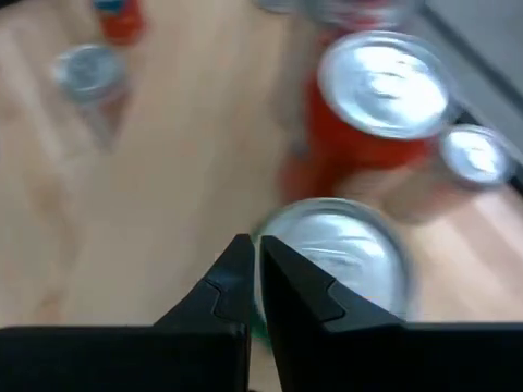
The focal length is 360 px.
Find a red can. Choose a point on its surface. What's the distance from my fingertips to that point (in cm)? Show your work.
Where the fingertips would meet: pixel (264, 252), depth ≈ 10.9 cm
Red can: pixel (121, 21), depth ≈ 44.1 cm
Forward = object depth - fingertip depth = 44.1 - 10.9 = 33.2 cm
Right of the fingertips ≈ -14.7 cm
Down from the fingertips ≈ -23.3 cm
Total distance = √(forward² + right² + down²) = √(33.2² + (-14.7)² + (-23.3)²) = 43.1 cm
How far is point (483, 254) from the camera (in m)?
0.388
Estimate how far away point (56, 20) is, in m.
0.505
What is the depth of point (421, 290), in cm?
37.5
